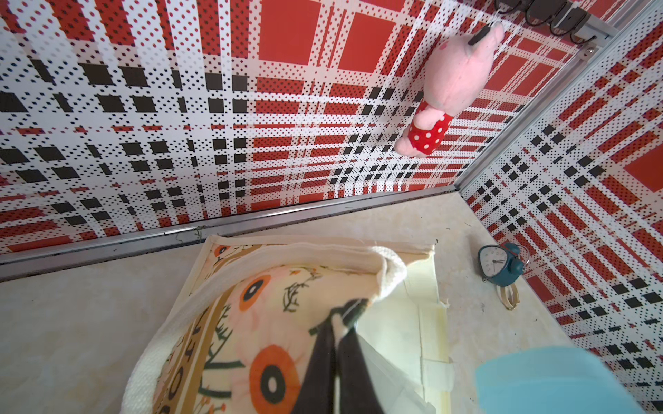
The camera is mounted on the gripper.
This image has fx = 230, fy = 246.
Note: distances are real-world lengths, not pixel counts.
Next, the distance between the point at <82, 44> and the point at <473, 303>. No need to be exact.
~0.75 m

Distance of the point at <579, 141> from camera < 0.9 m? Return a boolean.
true

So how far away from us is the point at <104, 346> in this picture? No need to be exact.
~0.32 m

